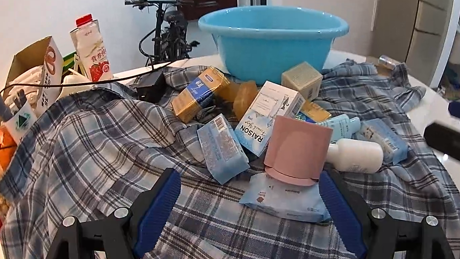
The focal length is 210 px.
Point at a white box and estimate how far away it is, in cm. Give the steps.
Location: (275, 100)
Edges: (247, 148), (288, 88)
Size in the image = sqrt((288 - 247)**2 + (148 - 88)**2) = 73 px
True size ~ 8.5 cm
Distance = focal length * true size / size in the image = 210 * 8.5 / 73 = 24.5 cm
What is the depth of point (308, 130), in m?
0.198
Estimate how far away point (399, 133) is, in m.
0.279
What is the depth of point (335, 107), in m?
0.325
